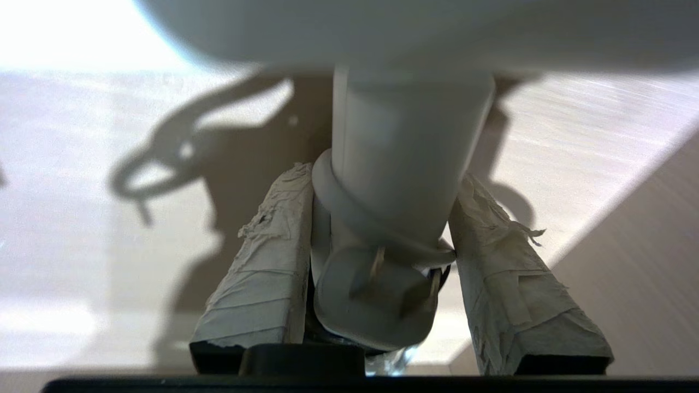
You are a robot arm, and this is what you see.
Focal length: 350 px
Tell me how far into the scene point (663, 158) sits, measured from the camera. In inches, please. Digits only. 10
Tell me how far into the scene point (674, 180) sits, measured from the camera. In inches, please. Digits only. 9
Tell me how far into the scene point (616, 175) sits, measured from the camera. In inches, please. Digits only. 10
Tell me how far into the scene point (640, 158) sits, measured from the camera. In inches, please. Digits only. 10
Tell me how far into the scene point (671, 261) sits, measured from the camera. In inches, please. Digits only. 9
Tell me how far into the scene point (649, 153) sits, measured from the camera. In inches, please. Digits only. 10
